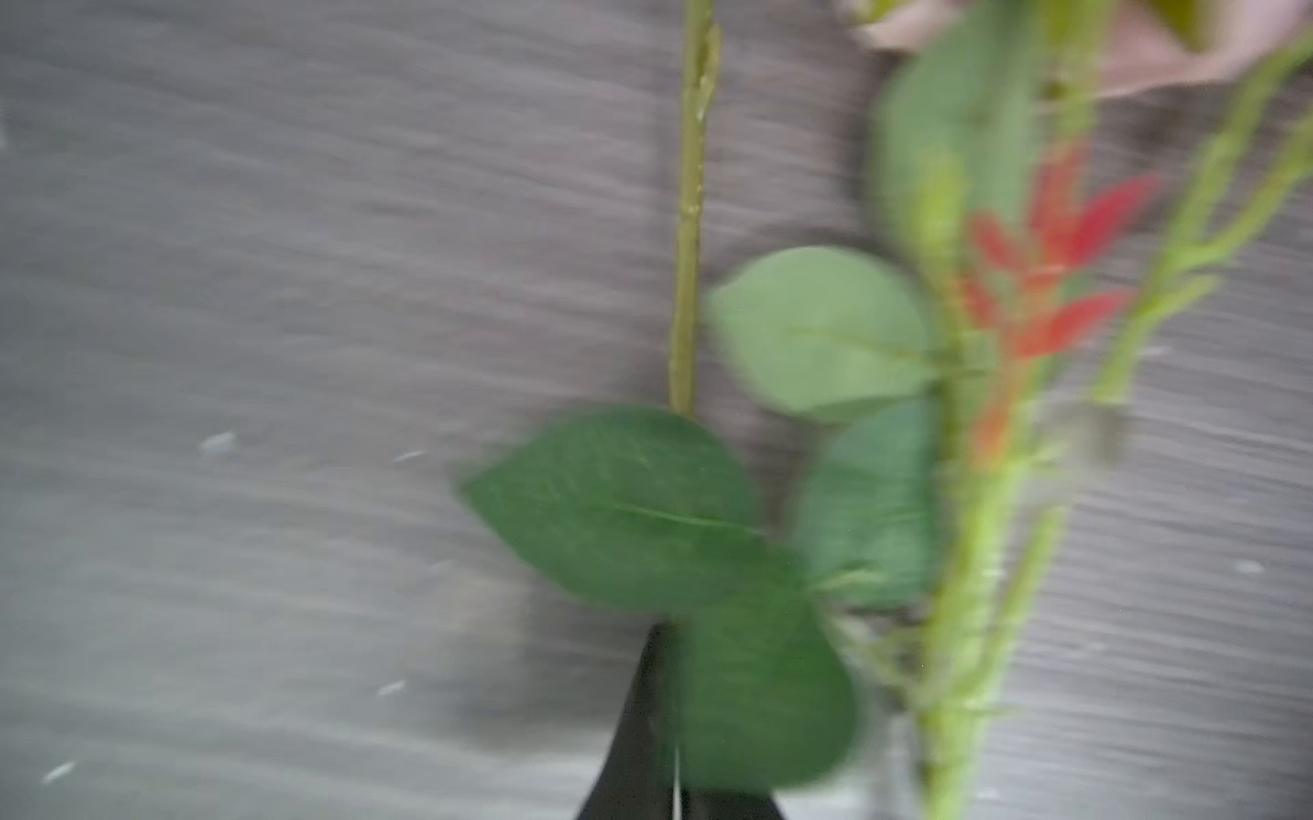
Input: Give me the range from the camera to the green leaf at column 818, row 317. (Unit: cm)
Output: That's 8.7 centimetres.
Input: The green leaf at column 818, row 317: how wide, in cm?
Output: I'd estimate 3.6 centimetres.
